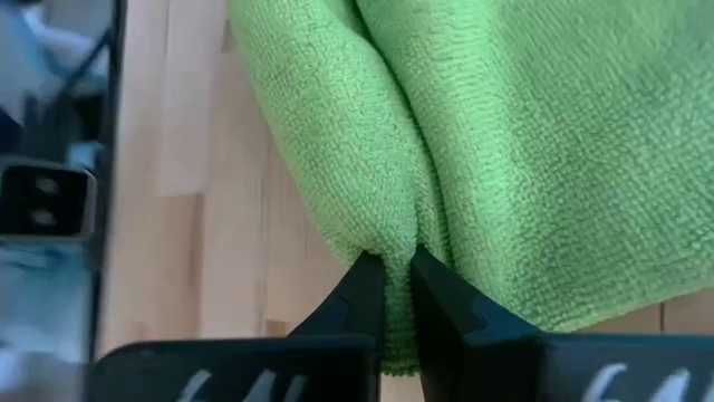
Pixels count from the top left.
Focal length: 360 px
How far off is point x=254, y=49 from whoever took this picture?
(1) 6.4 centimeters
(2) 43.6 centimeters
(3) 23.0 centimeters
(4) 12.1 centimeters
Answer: (4) 12.1 centimeters
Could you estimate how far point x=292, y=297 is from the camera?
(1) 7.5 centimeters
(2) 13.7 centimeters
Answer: (2) 13.7 centimeters
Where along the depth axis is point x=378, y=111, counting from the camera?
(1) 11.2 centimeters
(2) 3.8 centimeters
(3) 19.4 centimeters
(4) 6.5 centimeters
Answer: (1) 11.2 centimeters
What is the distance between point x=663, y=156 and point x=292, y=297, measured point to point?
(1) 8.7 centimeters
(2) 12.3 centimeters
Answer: (2) 12.3 centimeters
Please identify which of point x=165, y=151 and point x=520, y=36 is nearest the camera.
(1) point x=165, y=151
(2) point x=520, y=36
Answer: (2) point x=520, y=36
